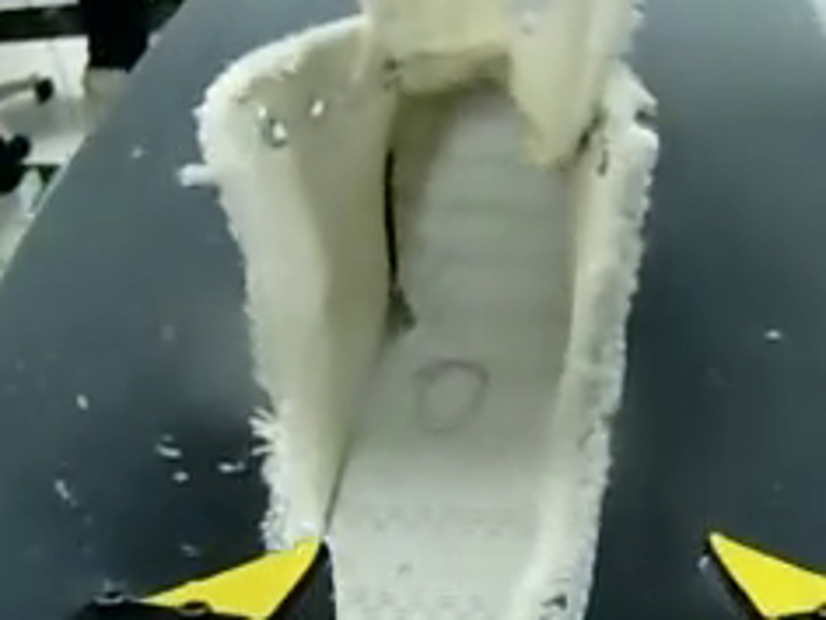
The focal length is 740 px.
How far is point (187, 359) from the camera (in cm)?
22.0
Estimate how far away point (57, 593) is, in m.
0.166
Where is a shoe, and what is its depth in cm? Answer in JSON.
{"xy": [446, 260], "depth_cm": 24.4}
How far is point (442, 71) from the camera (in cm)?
21.8
